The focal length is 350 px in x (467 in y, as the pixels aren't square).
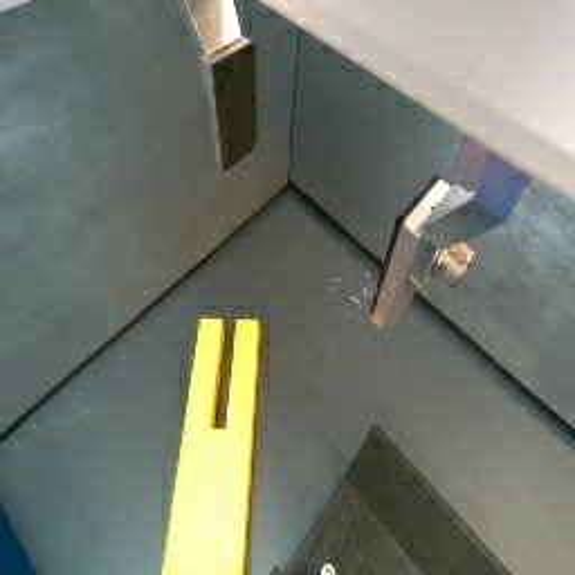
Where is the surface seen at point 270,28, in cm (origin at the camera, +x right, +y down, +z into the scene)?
(-1.1, -21.5, 38.2)

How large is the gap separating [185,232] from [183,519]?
195 mm

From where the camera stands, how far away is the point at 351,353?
1.037 ft

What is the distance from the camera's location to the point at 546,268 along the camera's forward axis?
0.283 meters

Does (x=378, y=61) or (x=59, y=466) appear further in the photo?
(x=59, y=466)

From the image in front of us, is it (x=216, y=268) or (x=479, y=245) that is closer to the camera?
(x=479, y=245)

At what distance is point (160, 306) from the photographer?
0.340 meters

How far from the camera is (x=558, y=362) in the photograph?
279 mm

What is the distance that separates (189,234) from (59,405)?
0.159 metres

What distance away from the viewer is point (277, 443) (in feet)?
0.920

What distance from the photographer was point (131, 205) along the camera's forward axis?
12.55 inches

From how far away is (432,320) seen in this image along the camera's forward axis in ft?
1.087

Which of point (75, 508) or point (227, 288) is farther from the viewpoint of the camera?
point (227, 288)

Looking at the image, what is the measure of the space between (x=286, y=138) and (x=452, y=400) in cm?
26.5

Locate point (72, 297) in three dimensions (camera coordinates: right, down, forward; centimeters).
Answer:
(-17.7, 0.5, 29.8)

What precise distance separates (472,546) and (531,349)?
0.141 meters

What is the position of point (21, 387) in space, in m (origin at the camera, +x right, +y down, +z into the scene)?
(-0.210, 0.059, 0.282)

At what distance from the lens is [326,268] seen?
1.181 ft

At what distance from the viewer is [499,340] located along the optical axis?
30.0cm

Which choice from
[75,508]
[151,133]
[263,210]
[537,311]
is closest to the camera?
[75,508]

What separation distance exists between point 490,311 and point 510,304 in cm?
1.6

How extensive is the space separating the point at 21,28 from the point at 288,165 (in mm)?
253

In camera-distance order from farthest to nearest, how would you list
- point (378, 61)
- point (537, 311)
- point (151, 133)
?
point (151, 133), point (537, 311), point (378, 61)
